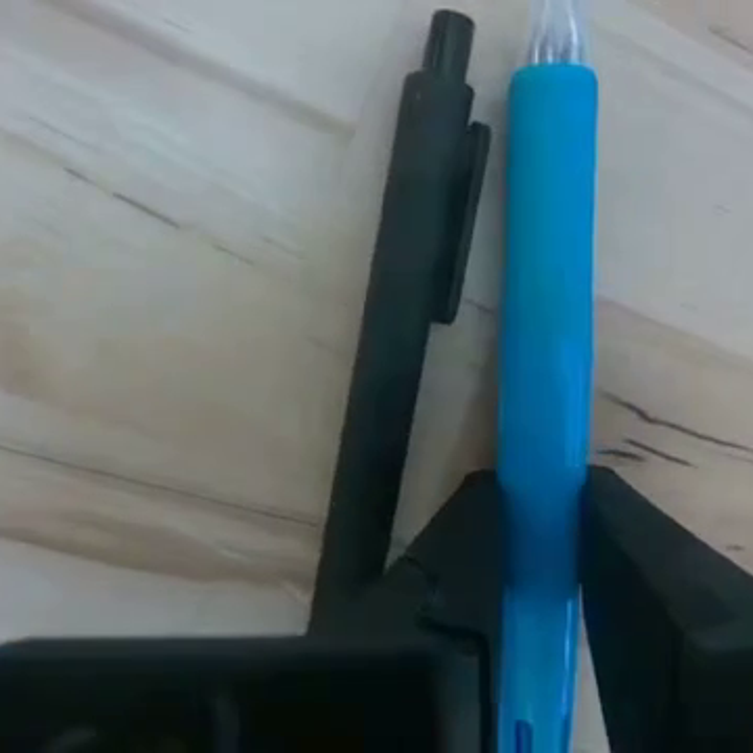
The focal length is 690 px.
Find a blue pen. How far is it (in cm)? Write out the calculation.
Position in the image: (555, 86)
Edges: (500, 375), (590, 378)
Size in pixels = √((590 - 500)² + (378 - 375)²) = 90 px
Physical size ≈ 1.2 cm
Depth = focal length × physical size / size in pixels = 690 × 1.2 / 90 = 9.2 cm
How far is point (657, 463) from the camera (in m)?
0.110
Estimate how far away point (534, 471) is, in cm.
9.3
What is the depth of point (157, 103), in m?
0.086
